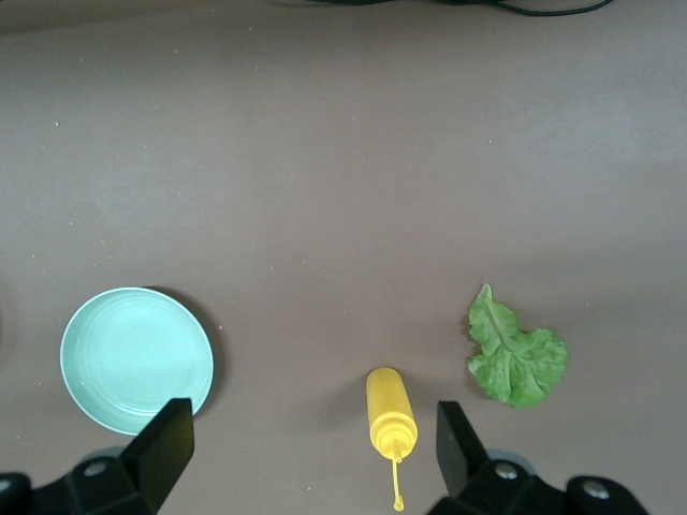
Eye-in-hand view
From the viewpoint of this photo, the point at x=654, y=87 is 501 millimeters away.
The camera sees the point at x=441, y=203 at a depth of 522 millimeters.
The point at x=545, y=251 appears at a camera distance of 527 millimeters.
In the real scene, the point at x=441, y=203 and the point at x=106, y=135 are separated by 431 millimeters, point to point.
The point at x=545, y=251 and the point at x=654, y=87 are 235 millimeters apart.
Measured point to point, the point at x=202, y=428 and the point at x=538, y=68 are 636 millimeters apart.
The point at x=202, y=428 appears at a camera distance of 564 millimeters.
